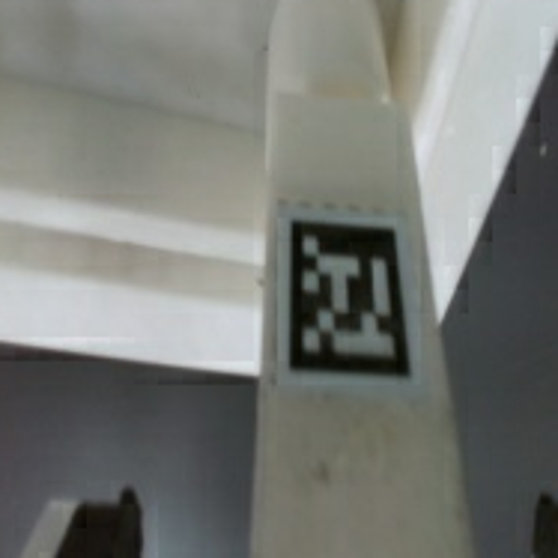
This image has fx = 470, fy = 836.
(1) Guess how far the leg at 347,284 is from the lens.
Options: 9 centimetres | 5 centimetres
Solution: 9 centimetres
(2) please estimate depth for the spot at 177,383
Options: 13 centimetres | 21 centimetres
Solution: 21 centimetres
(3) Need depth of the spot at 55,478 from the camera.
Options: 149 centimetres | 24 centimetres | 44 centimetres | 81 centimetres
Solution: 24 centimetres
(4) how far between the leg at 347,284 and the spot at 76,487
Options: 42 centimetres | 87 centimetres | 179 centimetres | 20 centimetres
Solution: 20 centimetres
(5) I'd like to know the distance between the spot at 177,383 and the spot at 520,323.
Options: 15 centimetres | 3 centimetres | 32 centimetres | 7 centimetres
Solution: 15 centimetres
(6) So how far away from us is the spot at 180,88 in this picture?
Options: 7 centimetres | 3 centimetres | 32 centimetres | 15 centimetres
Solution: 15 centimetres
